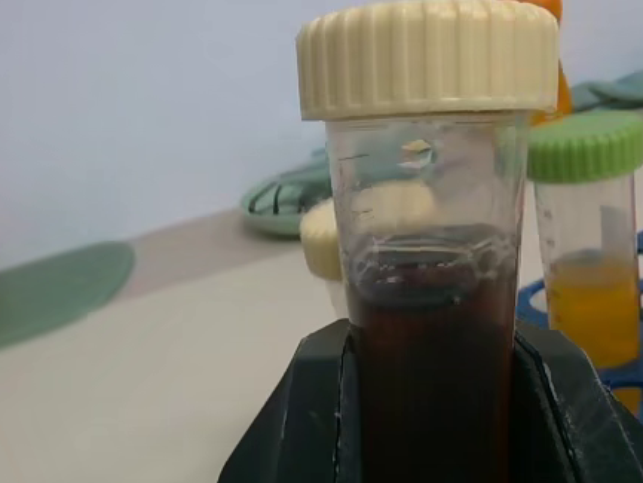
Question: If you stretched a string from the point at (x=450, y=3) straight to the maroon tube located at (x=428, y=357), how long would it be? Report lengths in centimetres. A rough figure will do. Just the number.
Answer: 4

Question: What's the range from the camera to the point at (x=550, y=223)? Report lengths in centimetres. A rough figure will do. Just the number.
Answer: 17

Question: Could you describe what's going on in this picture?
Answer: A black gripper is holding a clear plastic tube with a ribbed cream cap, partly filled with dark reddish-brown liquid. Behind it are another cream-capped container, a green-capped tube of orange liquid by a blue holder, and some green items on a pale surface. The background is a plain, light wall.

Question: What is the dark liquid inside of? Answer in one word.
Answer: Tube

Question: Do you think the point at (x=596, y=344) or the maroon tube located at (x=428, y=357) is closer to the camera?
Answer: maroon tube located at (x=428, y=357)

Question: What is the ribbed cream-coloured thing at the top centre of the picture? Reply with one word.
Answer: Cap

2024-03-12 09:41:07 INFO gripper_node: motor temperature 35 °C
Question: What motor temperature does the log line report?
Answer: 35 °C

